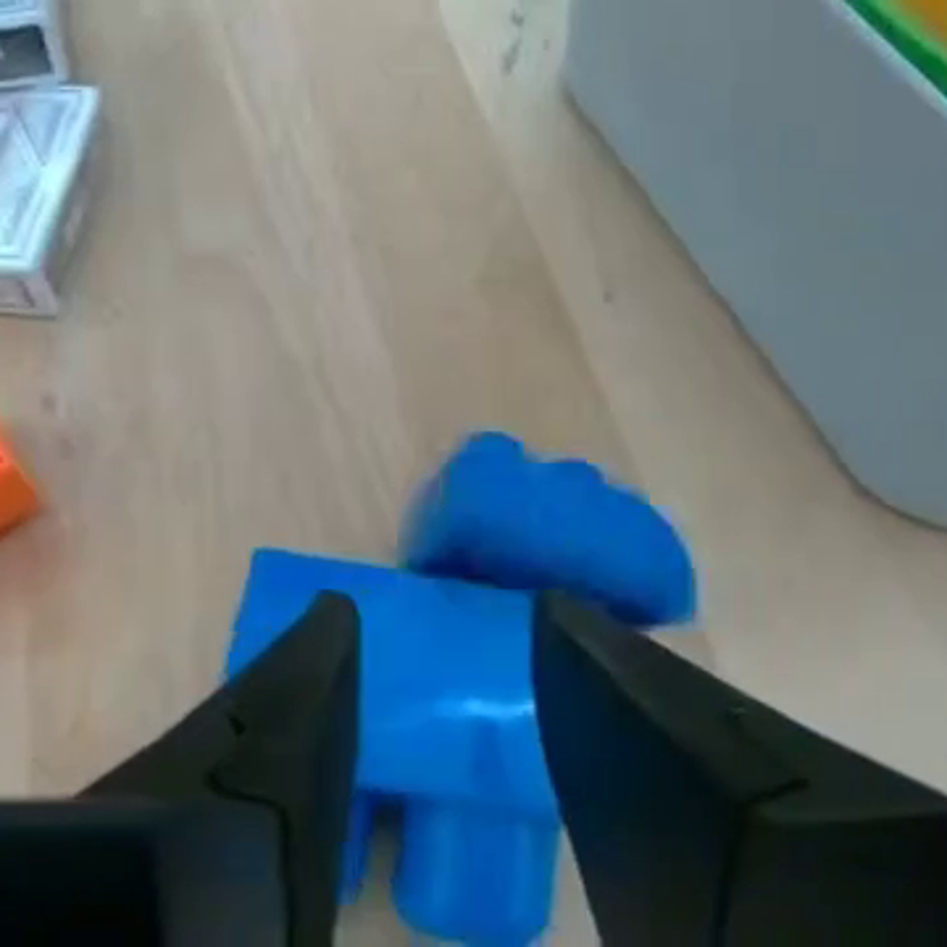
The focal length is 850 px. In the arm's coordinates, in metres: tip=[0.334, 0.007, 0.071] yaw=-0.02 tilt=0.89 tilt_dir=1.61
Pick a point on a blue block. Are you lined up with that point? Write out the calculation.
Blue block: at (422, 656)
Spot straight below the gripper: (438, 704)
Gap right in the picture ≈ -0.002 m
Gap up in the picture ≈ 0.009 m
Picture right, in the arm's axes = (cos(yaw), sin(yaw)) = (cos(-0.02), sin(-0.02)) = (1.000, -0.020)
Picture up, in the arm's axes = (-sin(yaw), cos(yaw)) = (0.020, 1.000)
Move = gap right * picture right + gap up * picture up = -0.002 * (1.000, -0.020) + 0.009 * (0.020, 1.000) = (-0.002, 0.009) m
Goal = tip + move = (0.334, 0.007) + (-0.002, 0.009) = (0.332, 0.016) m
Distance to move = sqrt((-0.002)^2 + 0.009^2) = 0.009 m
Lined up (within 0.02 m)? 0.009 < 0.02, so yes
